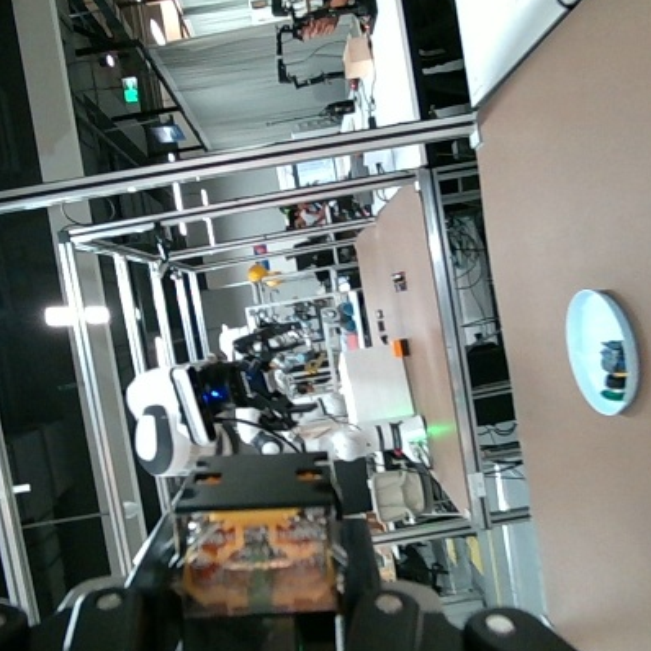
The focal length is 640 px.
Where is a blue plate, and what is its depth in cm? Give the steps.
Location: (599, 337)
Edge pixels: (592, 290), (613, 414)
Apparent size = √((613 − 592)² + (414 − 290)²) = 126 px
Physical size ≈ 17.9 cm
Depth = focal length × physical size / apparent size = 640 × 17.9 / 126 = 90.9 cm
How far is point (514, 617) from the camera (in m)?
0.108
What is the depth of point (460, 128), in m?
1.376
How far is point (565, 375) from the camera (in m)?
1.099
